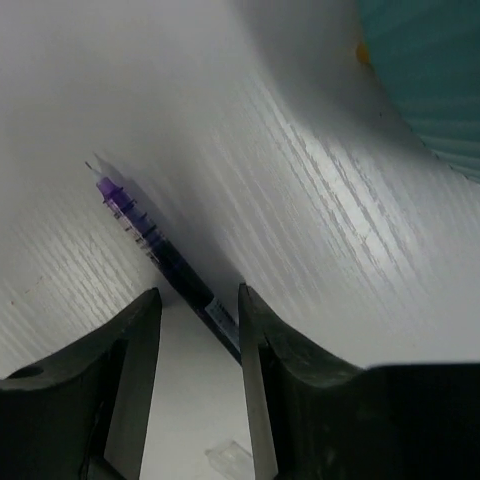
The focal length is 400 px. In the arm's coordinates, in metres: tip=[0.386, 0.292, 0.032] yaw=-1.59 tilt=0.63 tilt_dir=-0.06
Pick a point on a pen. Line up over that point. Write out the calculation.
Pen: pixel (136, 222)
Where the gripper would land: (199, 293)
Offset right in the image ≈ -0.023 m
Offset up in the image ≈ 0.028 m
Image right, in the arm's axes = (cos(yaw), sin(yaw)) = (cos(-1.59), sin(-1.59)) = (-0.019, -1.000)
Image up, in the arm's axes = (-sin(yaw), cos(yaw)) = (1.000, -0.019)
Move = offset right × image right + offset up × image up = -0.023 × (-0.019, -1.000) + 0.028 × (1.000, -0.019) = (0.028, 0.022) m
Goal = tip + move = (0.386, 0.292) + (0.028, 0.022) = (0.414, 0.314) m
Length of the move = √(0.028² + 0.022²) = 0.036 m
Lined up already (within 0.02 m)? 0.036 ≥ 0.02, so no
